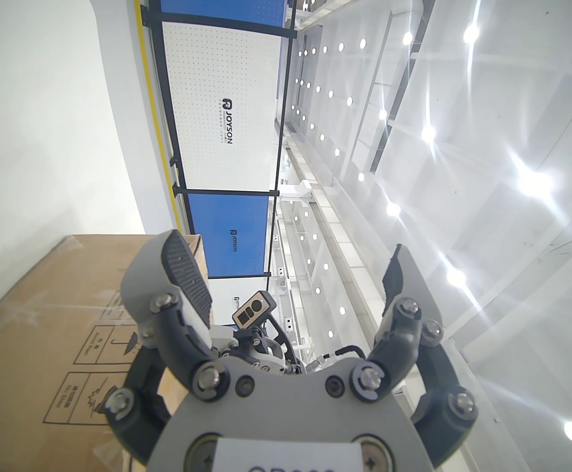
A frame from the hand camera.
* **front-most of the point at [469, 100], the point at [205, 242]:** the point at [205, 242]
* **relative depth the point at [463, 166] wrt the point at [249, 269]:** 2.88 m
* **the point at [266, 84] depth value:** 1.83 m
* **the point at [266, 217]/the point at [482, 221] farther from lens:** the point at [482, 221]
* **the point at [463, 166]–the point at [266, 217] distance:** 6.68 m
